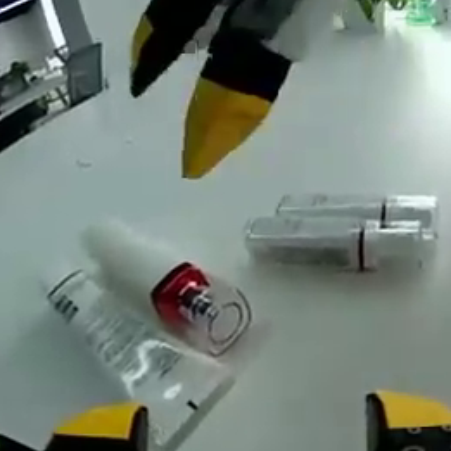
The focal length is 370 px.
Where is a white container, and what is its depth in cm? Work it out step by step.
Pixel: (291, 241)
Opposite edges: (245, 239), (428, 248)
Size in pixels = √((428 - 245)² + (248 - 239)²) = 183 px
Real size ≈ 12.8 cm
Depth = focal length · real size / size in pixels = 370 · 12.8 / 183 = 25.9 cm
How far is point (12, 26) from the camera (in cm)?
331.9
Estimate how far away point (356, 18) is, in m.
0.923
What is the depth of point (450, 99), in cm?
44.7
